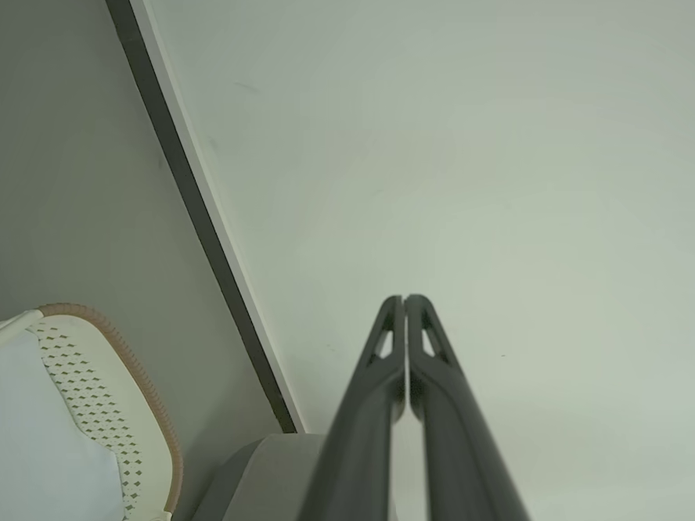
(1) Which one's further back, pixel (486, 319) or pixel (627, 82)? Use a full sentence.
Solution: Of pixel (486, 319) and pixel (627, 82), the camera is farther from pixel (486, 319).
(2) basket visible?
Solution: yes
